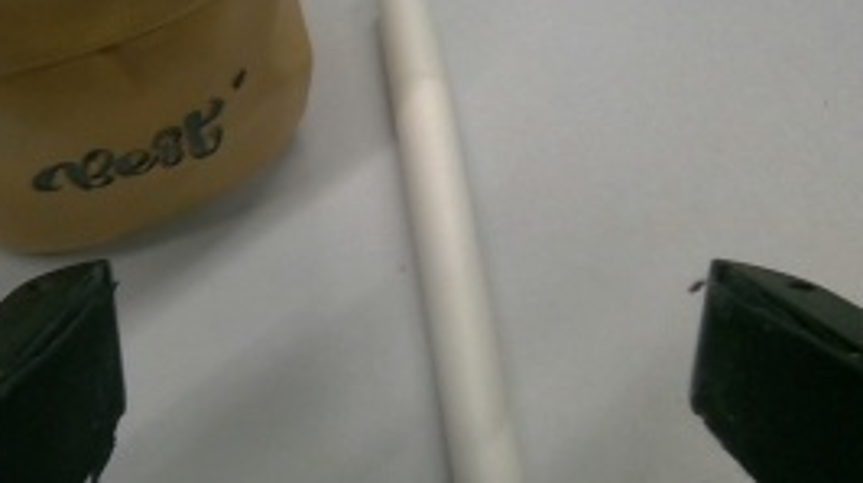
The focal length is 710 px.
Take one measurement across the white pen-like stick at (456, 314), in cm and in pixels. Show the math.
Actual size ≈ 1.3 cm
Edge pixels: (431, 319), (491, 309)
Size in the image = √((491 - 431)² + (319 - 309)²) = 61 px
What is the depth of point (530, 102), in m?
0.164
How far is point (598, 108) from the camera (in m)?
0.164
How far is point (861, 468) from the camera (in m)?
0.069
